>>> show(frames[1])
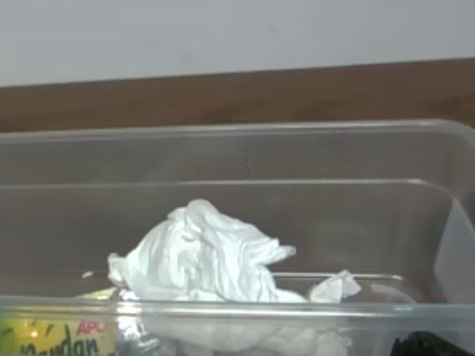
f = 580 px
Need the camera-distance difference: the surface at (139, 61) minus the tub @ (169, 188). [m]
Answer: About 0.284m
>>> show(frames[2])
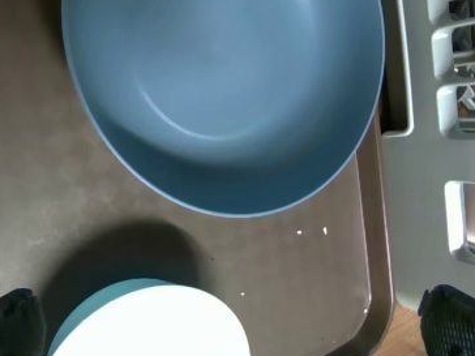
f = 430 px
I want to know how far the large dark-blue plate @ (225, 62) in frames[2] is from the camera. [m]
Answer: About 0.273m
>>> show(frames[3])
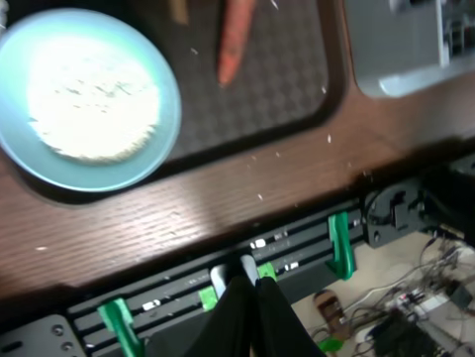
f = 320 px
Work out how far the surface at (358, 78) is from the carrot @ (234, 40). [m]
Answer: About 0.136m
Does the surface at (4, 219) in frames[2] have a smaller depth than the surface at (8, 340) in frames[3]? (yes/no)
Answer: Yes
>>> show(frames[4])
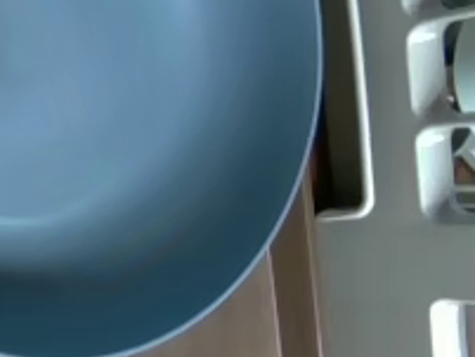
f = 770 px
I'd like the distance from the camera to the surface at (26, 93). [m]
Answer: About 0.271m
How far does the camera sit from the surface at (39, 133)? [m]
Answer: About 0.274m
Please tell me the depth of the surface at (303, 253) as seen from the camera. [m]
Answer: About 0.357m
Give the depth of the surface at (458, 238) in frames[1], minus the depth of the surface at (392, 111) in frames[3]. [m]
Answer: -0.046m
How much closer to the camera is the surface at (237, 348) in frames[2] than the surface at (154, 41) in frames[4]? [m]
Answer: 0.049m
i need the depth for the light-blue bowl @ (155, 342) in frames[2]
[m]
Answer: About 0.270m
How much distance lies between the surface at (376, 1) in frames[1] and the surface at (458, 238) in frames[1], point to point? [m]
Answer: About 0.345m
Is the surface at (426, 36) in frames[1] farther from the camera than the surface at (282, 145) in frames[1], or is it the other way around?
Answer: The surface at (426, 36) in frames[1]
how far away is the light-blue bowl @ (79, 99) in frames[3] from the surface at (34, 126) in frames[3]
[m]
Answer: About 0.039m
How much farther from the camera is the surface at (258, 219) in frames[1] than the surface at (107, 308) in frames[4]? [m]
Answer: 0.067m
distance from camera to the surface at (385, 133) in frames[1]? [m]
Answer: About 0.303m
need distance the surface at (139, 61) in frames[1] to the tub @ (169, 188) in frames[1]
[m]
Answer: About 0.320m
